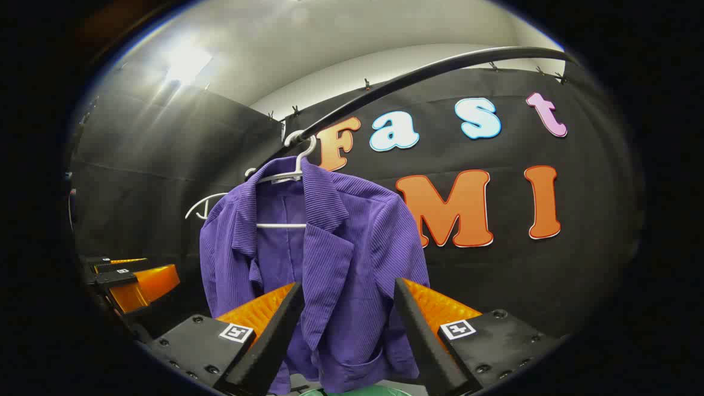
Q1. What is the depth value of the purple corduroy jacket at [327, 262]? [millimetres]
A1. roughly 274 mm

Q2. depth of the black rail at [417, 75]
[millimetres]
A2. roughly 170 mm

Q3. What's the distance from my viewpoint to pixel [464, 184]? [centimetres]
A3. roughly 64.8 cm

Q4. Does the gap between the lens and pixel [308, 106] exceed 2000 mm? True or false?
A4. false

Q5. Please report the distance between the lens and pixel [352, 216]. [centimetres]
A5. roughly 32.3 cm

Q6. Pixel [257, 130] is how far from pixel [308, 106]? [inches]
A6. roughly 17.7 in

